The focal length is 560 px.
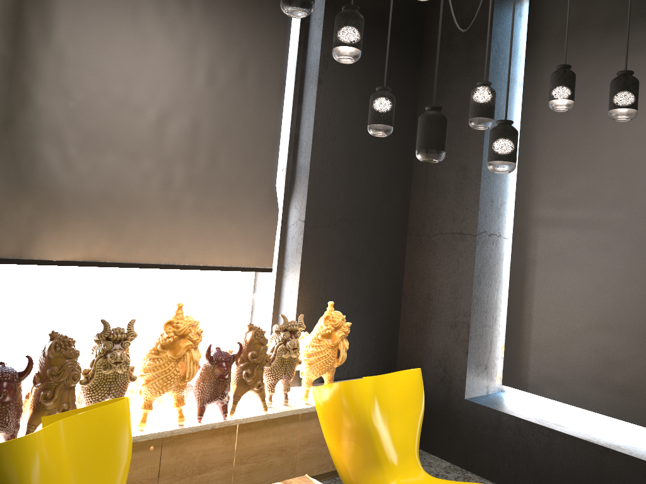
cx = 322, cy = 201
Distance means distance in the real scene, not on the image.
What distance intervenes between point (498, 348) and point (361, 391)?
1935mm

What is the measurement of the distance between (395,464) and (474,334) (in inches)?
60.3

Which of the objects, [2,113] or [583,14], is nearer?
[2,113]

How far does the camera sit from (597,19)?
409 cm

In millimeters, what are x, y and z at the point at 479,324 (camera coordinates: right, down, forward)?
(1184, 927, 4213)

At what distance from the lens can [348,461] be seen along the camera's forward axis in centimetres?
289

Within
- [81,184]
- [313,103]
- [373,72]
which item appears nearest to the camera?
[81,184]

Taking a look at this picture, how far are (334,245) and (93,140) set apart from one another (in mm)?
1826

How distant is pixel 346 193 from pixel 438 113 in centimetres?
198

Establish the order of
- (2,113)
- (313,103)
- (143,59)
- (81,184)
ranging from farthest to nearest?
(313,103), (143,59), (81,184), (2,113)

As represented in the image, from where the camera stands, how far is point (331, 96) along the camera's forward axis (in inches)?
163

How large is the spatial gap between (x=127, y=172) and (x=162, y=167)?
0.23 metres

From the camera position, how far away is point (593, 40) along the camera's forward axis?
4.09 meters

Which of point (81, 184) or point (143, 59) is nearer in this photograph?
point (81, 184)

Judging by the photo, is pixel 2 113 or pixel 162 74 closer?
pixel 2 113

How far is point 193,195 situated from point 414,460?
207cm

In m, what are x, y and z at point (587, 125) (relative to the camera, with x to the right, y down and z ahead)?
(1.92, -0.55, 4.06)

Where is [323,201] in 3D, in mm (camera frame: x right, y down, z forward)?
(2, -2, 4098)

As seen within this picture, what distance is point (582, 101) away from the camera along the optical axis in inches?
162

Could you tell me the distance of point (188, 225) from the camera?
143 inches

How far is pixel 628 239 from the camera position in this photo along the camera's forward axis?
3767 millimetres

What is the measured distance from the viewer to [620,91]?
8.54 feet

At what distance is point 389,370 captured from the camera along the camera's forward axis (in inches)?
180
